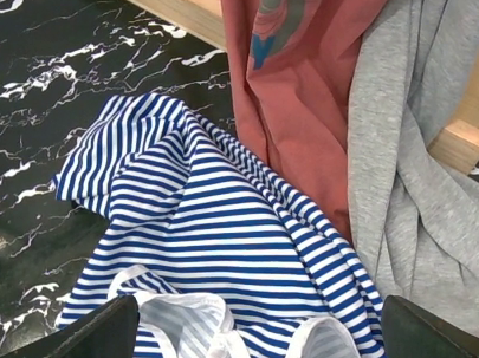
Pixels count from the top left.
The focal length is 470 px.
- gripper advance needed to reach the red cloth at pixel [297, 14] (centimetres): 25.6
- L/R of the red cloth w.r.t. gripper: right
